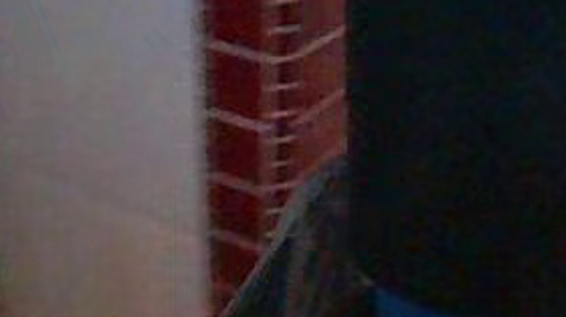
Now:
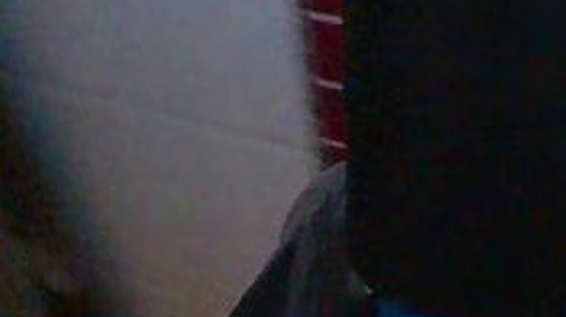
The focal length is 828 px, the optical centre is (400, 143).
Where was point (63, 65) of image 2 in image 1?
out of view
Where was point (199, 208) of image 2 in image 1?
[91, 286]
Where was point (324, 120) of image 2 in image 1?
[219, 211]
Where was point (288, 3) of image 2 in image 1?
[198, 99]
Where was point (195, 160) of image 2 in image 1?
[93, 237]
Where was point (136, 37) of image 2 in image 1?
[54, 112]
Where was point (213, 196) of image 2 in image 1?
[106, 275]
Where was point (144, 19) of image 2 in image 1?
[63, 96]
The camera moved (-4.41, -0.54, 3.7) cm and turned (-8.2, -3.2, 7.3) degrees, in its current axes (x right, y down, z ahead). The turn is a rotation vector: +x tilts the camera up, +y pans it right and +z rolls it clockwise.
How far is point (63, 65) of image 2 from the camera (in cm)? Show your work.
In image 1: out of view, so can't triangulate
Depth by eye ≈ 67.0 cm
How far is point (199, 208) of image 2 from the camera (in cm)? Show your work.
In image 1: (91, 286)
Lens distortion: small
With the camera's turn undone = (91, 286) rotated by (8.2, 3.2, -7.3) degrees = (160, 199)
Disparity in x = 160 - 199 = -39 px
Pixels from centre = 160 - 400 = -240 px
Depth = (focal length · move right - pixels from centre · move ahead) / disparity = (828 · (-4.41) - (-240) · 3.7) / (-39) = (-3651.48 - (-888)) / (-39) = -2763.48 / (-39) = 70.9 cm
